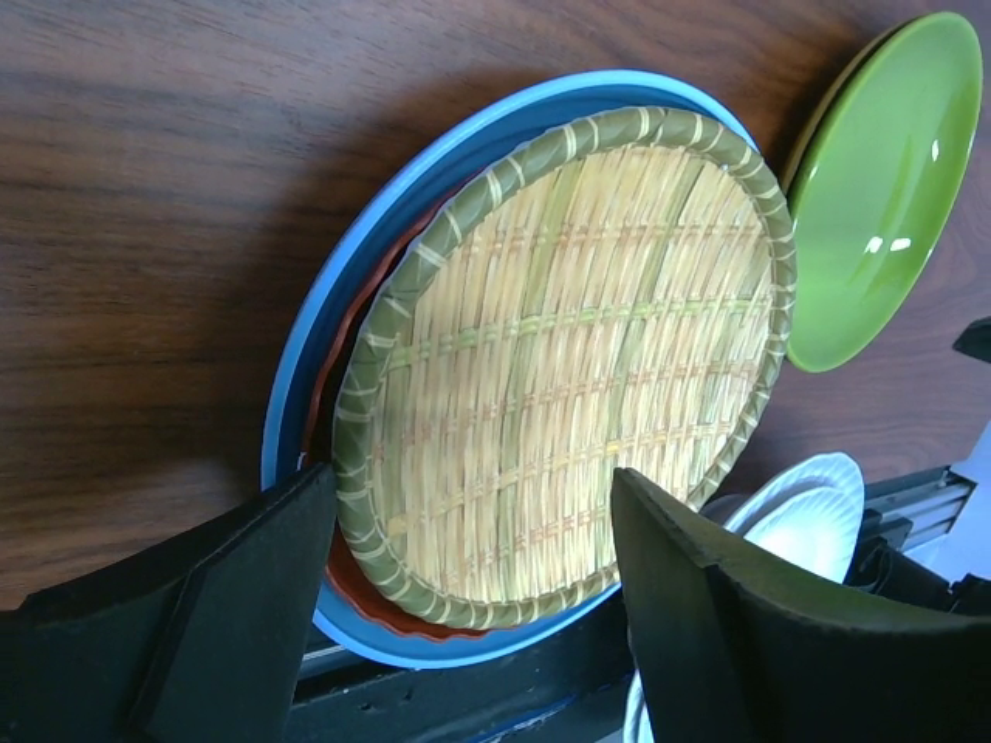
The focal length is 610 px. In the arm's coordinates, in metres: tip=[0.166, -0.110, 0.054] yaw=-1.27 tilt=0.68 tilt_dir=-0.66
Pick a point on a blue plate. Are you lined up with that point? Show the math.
Blue plate: at (521, 116)
Going straight down, the gripper lands at: (427, 433)
Gap right in the picture ≈ 0.024 m
Gap up in the picture ≈ 0.080 m
Picture right, in the arm's axes = (cos(yaw), sin(yaw)) = (cos(-1.27), sin(-1.27)) = (0.296, -0.955)
Picture up, in the arm's axes = (-sin(yaw), cos(yaw)) = (0.955, 0.296)
Move = gap right * picture right + gap up * picture up = 0.024 * (0.296, -0.955) + 0.080 * (0.955, 0.296) = (0.084, 0.001) m
Target = tip + move = (0.166, -0.110) + (0.084, 0.001) = (0.250, -0.109) m
Distance to move = sqrt(0.084^2 + 0.001^2) = 0.084 m
Lined up (within 0.02 m)? 0.084 >= 0.02, so no
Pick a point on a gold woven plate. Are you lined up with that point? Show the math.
Gold woven plate: at (582, 321)
Going straight down, the gripper lands at: (427, 433)
Gap right in the picture ≈ 0.056 m
Gap up in the picture ≈ 0.019 m
Picture right, in the arm's axes = (cos(yaw), sin(yaw)) = (cos(-1.27), sin(-1.27)) = (0.296, -0.955)
Picture up, in the arm's axes = (-sin(yaw), cos(yaw)) = (0.955, 0.296)
Move = gap right * picture right + gap up * picture up = 0.056 * (0.296, -0.955) + 0.019 * (0.955, 0.296) = (0.035, -0.048) m
Target = tip + move = (0.166, -0.110) + (0.035, -0.048) = (0.201, -0.158) m
Distance to move = sqrt(0.035^2 + (-0.048)^2) = 0.059 m
Lined up (within 0.02 m)? 0.059 >= 0.02, so no
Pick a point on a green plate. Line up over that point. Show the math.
Green plate: at (878, 177)
Going straight down, the gripper lands at: (427, 433)
Gap right in the picture ≈ 0.243 m
Gap up in the picture ≈ 0.047 m
Picture right, in the arm's axes = (cos(yaw), sin(yaw)) = (cos(-1.27), sin(-1.27)) = (0.296, -0.955)
Picture up, in the arm's axes = (-sin(yaw), cos(yaw)) = (0.955, 0.296)
Move = gap right * picture right + gap up * picture up = 0.243 * (0.296, -0.955) + 0.047 * (0.955, 0.296) = (0.117, -0.218) m
Target = tip + move = (0.166, -0.110) + (0.117, -0.218) = (0.283, -0.328) m
Distance to move = sqrt(0.117^2 + (-0.218)^2) = 0.247 m
Already lined up (within 0.02 m)? 0.247 >= 0.02, so no
